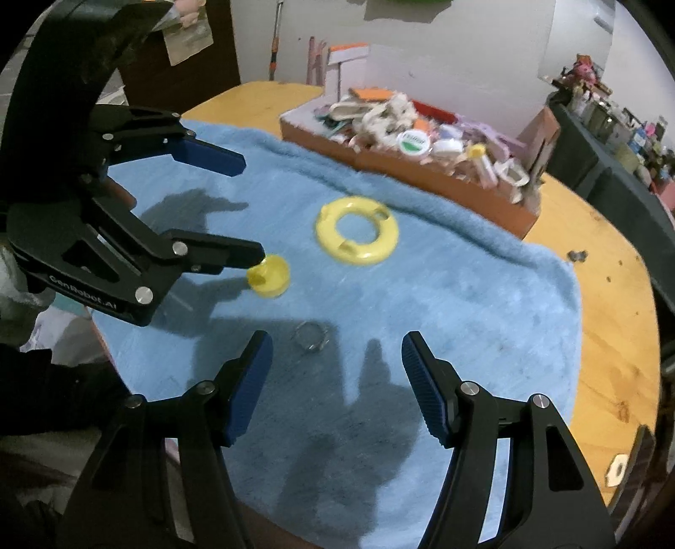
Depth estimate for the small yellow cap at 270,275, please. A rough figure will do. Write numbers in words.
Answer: one hundred seventy-six millimetres
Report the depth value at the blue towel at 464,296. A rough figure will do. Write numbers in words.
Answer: one hundred eighty-two millimetres
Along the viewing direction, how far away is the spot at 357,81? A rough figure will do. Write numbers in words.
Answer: three hundred twenty-two millimetres
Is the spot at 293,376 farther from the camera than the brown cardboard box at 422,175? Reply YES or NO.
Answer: NO
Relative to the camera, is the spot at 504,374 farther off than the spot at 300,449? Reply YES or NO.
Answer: YES
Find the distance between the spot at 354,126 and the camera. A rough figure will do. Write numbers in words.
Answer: two hundred sixty-four millimetres
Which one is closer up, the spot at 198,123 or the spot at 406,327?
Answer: the spot at 406,327
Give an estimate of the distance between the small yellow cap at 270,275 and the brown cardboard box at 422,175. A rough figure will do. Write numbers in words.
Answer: one hundred forty-seven millimetres
